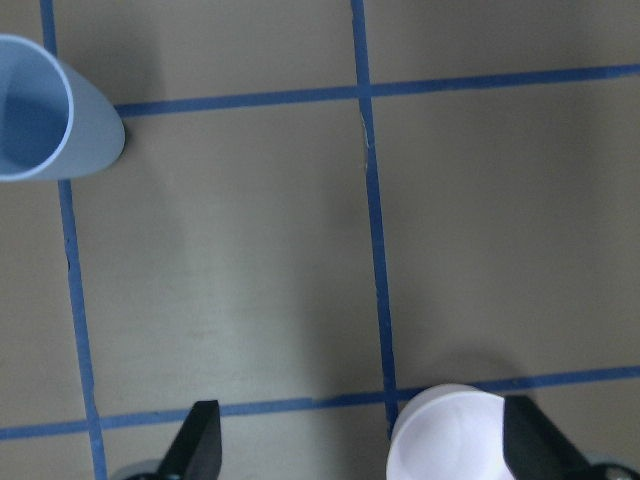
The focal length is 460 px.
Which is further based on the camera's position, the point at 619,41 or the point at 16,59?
the point at 619,41

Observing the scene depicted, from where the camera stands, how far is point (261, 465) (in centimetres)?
37.7

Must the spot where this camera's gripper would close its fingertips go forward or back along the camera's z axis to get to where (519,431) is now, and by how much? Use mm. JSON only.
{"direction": "back", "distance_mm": 27}

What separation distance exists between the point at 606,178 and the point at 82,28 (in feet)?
1.397

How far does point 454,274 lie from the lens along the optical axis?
372 millimetres

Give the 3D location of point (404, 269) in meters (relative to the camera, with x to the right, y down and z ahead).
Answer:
(0.065, 0.022, 0.371)

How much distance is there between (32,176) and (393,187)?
24.4 cm

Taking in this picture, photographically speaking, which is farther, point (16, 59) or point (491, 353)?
point (491, 353)

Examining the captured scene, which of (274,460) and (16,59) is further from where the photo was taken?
(274,460)

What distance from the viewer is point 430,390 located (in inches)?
14.56

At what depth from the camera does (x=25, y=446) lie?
37.1 cm

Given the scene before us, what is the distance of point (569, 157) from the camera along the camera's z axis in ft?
1.209

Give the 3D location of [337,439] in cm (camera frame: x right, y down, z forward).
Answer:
(1.2, 16.1, 37.7)

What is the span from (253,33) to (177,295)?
212 mm

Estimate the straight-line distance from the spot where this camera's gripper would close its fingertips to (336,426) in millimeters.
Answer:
235

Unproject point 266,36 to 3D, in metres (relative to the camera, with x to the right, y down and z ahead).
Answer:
(-0.043, -0.158, 0.357)

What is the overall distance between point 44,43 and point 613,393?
53.1 cm

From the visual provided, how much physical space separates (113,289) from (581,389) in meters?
0.387

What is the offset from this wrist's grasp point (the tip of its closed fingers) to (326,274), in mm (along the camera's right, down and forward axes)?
(-9, -31, 210)

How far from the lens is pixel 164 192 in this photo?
363mm

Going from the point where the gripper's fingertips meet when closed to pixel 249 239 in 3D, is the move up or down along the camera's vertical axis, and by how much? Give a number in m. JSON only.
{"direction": "up", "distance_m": 0.059}

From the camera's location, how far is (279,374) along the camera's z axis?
0.373 metres

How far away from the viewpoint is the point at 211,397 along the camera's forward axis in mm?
373

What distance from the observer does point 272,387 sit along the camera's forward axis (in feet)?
1.226

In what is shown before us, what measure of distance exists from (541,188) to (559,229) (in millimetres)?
36
